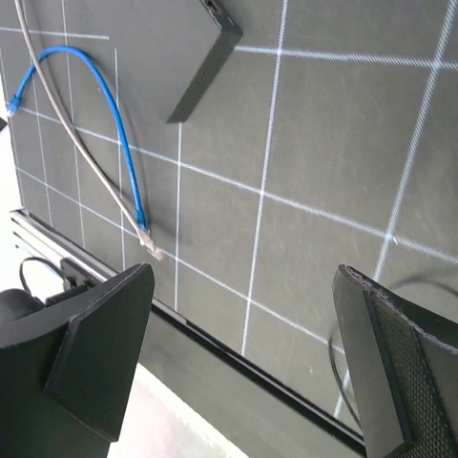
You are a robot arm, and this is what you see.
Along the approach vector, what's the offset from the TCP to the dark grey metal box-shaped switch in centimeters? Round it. About 22 cm
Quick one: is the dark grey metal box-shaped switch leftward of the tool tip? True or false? True
